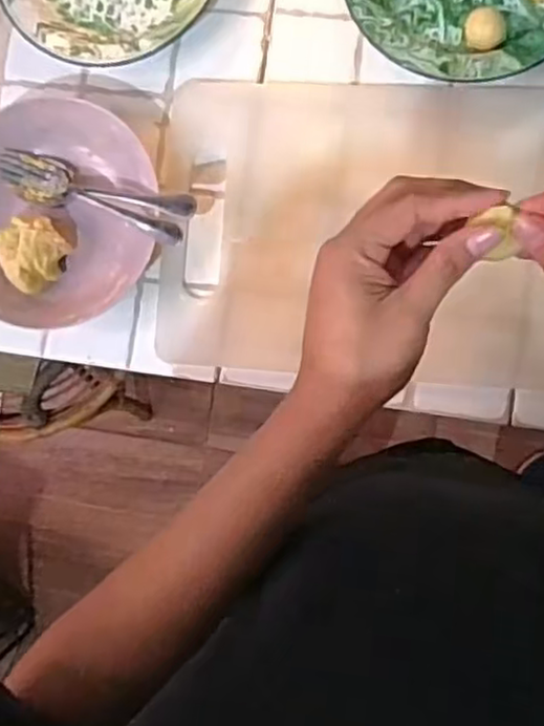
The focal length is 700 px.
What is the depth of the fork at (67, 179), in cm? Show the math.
Edge pixels: (0, 171), (196, 208)
Real span ≈ 17.2 cm
Span in pixels = √((196 − 0)² + (208 − 171)²) = 199 px
Depth = focal length × real span / span in pixels = 700 × 17.2 / 199 = 60.5 cm
